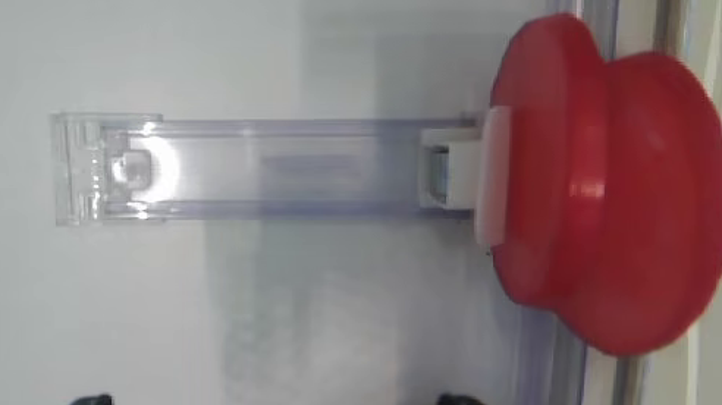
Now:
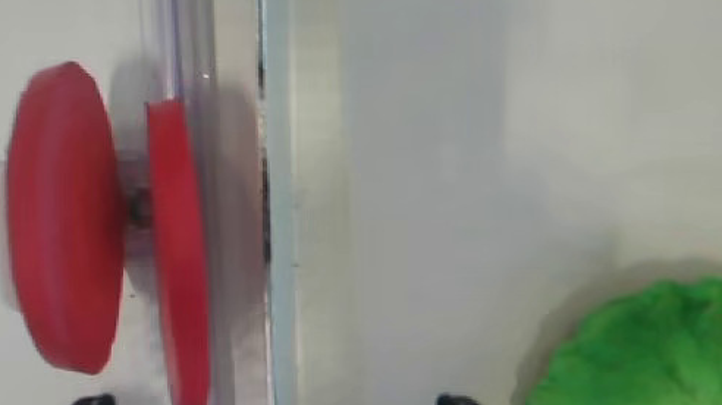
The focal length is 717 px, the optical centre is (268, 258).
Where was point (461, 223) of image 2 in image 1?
out of view
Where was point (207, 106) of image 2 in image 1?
hidden
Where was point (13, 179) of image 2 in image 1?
[576, 109]
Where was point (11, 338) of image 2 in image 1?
[368, 286]
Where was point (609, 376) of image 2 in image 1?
out of view
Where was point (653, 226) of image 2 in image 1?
out of view
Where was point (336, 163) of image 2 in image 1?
hidden
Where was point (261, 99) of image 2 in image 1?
hidden
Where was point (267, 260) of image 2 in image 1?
hidden
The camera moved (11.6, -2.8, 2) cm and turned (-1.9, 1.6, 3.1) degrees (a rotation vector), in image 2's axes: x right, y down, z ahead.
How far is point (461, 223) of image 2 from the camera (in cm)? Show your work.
Same point in image 1: out of view, so can't triangulate
Estimated depth ≈ 23.5 cm
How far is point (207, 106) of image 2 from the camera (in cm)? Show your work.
Same point in image 1: hidden, so can't triangulate
Estimated depth ≈ 22.6 cm
